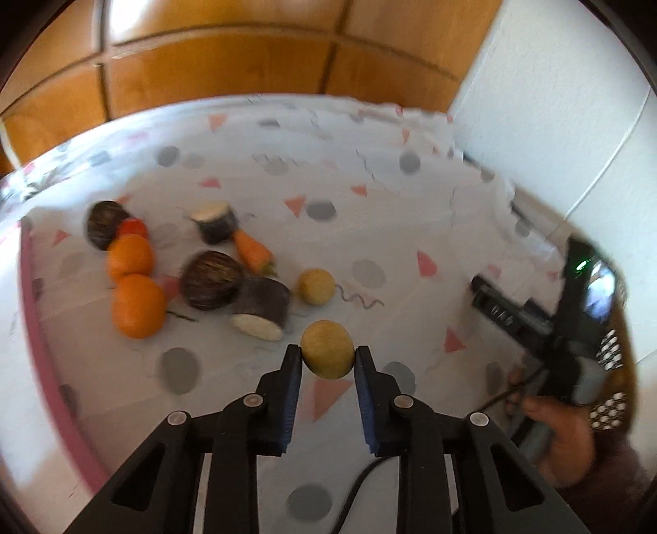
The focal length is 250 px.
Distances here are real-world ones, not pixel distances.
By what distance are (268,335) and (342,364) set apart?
57mm

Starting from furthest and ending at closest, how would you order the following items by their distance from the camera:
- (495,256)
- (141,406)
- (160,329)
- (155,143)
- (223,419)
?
1. (495,256)
2. (155,143)
3. (160,329)
4. (141,406)
5. (223,419)

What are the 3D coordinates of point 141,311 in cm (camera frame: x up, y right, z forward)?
(-1.5, -10.9, 11.9)

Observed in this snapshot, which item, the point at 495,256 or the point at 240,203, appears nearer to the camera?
the point at 240,203

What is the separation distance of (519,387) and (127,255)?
33.2 cm

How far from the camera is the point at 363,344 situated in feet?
0.567

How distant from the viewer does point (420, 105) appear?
1.551 feet

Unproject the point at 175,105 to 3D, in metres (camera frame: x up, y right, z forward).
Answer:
(0.283, -0.236, 0.266)

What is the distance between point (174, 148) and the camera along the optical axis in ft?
0.753

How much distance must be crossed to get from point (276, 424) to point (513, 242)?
0.417 metres

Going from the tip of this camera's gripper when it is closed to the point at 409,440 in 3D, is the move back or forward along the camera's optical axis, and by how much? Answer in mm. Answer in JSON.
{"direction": "back", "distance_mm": 73}

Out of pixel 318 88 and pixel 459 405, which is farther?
pixel 318 88

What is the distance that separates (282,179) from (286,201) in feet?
0.123

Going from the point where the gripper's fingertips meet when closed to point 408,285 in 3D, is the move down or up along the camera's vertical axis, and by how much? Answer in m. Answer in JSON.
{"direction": "up", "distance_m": 0.035}

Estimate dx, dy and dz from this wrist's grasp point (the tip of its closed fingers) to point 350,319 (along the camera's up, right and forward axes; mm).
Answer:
(10, 18, 52)

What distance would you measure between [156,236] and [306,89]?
1.253 ft

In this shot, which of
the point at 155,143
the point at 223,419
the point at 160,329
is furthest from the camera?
the point at 155,143

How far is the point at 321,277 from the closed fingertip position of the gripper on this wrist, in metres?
0.060

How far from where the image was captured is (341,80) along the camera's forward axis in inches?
14.32

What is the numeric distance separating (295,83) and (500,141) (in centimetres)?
49.4

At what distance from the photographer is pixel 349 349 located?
11.5 centimetres

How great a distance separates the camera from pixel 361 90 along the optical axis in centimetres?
39.5

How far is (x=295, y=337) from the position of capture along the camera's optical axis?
0.166 metres

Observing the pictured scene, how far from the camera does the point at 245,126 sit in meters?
0.265

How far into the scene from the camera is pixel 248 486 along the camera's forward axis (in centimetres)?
4.1

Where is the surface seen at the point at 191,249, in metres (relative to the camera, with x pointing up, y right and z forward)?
(0.030, -0.110, 0.183)

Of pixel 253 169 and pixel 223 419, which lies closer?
pixel 223 419
